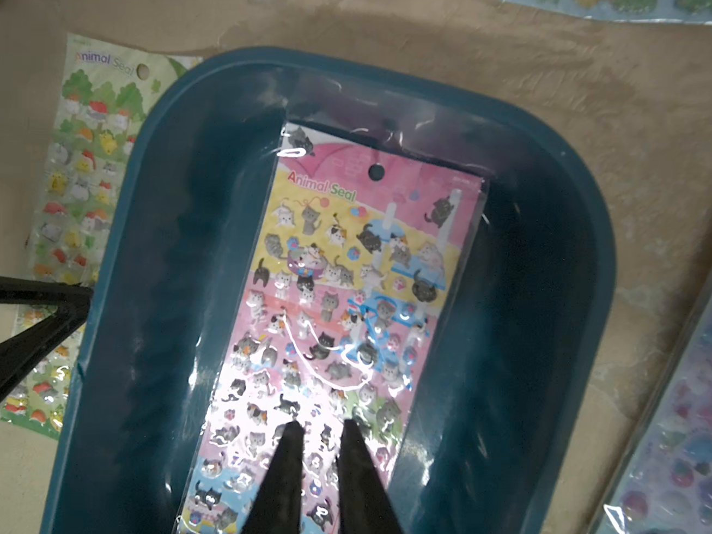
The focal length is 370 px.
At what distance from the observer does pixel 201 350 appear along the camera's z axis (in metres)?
0.196

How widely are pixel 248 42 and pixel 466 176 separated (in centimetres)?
13.1

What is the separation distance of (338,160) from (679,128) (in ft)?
0.495

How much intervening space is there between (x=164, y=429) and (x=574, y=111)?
0.831 ft

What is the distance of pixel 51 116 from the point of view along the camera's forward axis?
19.8cm

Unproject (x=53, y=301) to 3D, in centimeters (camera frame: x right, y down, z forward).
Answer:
(-15.7, 1.6, 17.7)

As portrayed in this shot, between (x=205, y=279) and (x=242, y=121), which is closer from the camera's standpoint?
(x=242, y=121)

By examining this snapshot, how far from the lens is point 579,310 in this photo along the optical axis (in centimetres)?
12.4

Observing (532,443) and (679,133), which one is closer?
(532,443)

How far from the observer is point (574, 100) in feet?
0.573

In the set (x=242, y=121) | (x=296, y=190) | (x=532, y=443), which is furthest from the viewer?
(x=296, y=190)

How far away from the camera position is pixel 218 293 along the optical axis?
0.634ft

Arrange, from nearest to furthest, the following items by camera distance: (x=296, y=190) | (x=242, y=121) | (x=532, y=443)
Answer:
(x=532, y=443), (x=242, y=121), (x=296, y=190)

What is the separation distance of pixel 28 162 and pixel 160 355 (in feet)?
0.477

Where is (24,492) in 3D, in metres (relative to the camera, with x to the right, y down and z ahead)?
(-0.207, 0.131, 0.218)

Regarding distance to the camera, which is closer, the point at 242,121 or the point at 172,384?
the point at 242,121

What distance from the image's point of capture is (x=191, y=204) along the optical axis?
16.6 centimetres

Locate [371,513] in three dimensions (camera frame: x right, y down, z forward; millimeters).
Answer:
(2, 41, 70)

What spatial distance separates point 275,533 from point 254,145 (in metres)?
0.159

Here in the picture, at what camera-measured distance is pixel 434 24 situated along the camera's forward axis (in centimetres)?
17.7

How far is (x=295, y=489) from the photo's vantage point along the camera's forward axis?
75 mm

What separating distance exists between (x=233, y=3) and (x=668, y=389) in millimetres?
272

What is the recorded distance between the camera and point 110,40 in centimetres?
19.2
